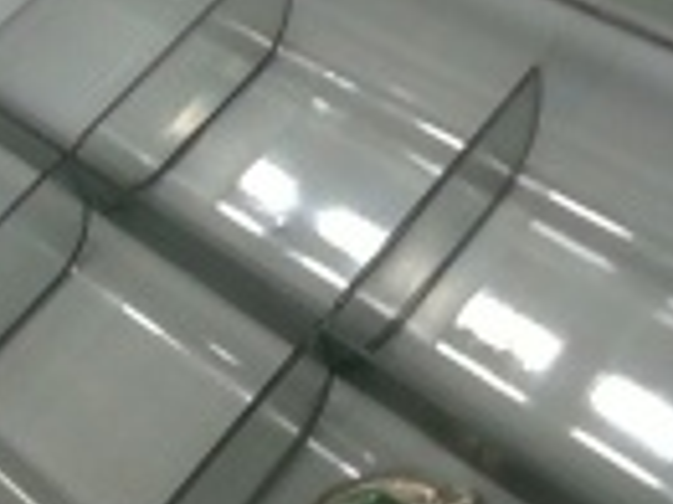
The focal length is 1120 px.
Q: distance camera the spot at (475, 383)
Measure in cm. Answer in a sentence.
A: It's 18.9 centimeters away.
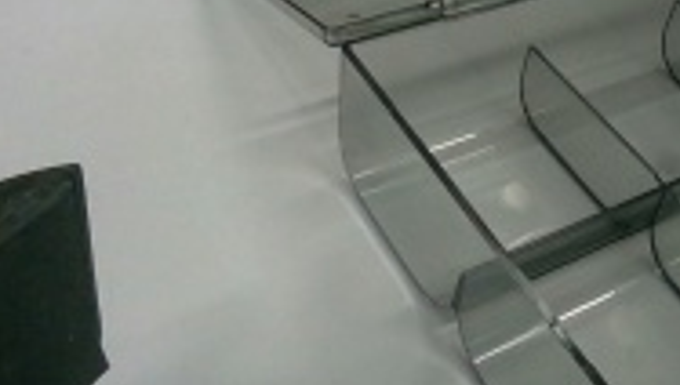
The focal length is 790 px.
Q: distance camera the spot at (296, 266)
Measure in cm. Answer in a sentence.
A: It's 20.1 centimeters away.
